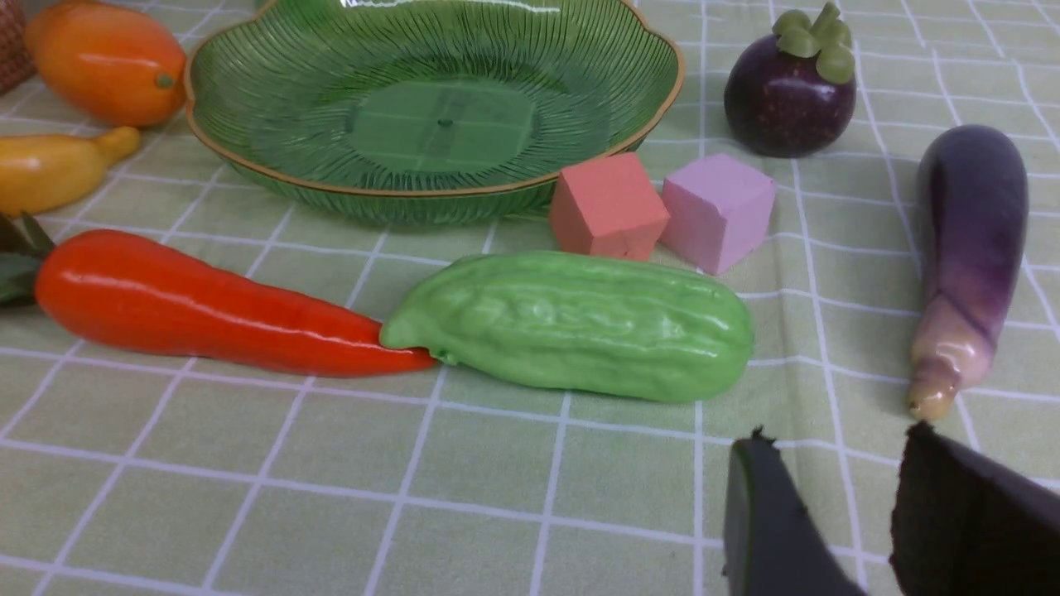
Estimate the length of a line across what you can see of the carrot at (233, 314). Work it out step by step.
Actual span: about 14.2 cm
Endpoints: (39, 272), (434, 359)
Span in pixels = sqrt((434 - 39)^2 + (359 - 272)^2) = 404 px
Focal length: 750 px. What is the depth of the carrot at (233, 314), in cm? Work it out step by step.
Depth = focal length * actual span / span in pixels = 750 * 14.2 / 404 = 26.4 cm
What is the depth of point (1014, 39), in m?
0.496
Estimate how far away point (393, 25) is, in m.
0.465
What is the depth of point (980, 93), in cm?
44.4
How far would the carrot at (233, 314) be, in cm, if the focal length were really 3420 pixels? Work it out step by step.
Depth = focal length * actual span / span in pixels = 3420 * 14.2 / 404 = 120.2 cm
